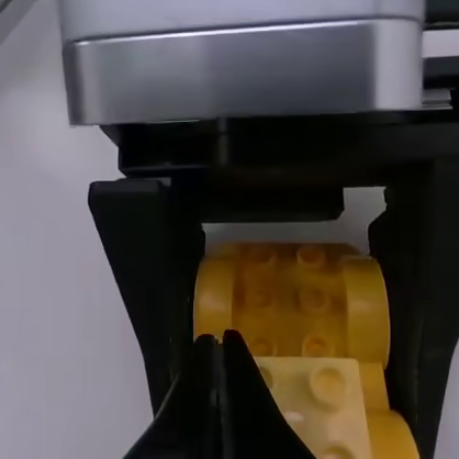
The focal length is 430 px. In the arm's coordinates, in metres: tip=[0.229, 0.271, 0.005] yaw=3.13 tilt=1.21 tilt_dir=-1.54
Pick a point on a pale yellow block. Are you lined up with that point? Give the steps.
Pale yellow block: pixel (321, 399)
Where the gripper would land if lowered vertically: (237, 421)
Error right in the image ≈ 0.021 m
Error up in the image ≈ -0.008 m (as if seen from straight overhead; perspective puts the point's pixel above the landing spot)
Image right, in the arm's axes = (cos(yaw), sin(yaw)) = (cos(3.13), sin(3.13)) = (-1.000, 0.012)
Image up, in the arm's axes = (-sin(yaw), cos(yaw)) = (-0.012, -1.000)
Move = error right × image right + error up × image up = 0.021 × (-1.000, 0.012) + (-0.008) × (-0.012, -1.000) = (-0.021, 0.008) m
Target = tip + move = (0.229, 0.271) + (-0.021, 0.008) = (0.208, 0.279) m
Distance to move = √((-0.021)² + 0.008²) = 0.022 m
Lined up (within 0.02 m)? 0.022 ≥ 0.02, so no
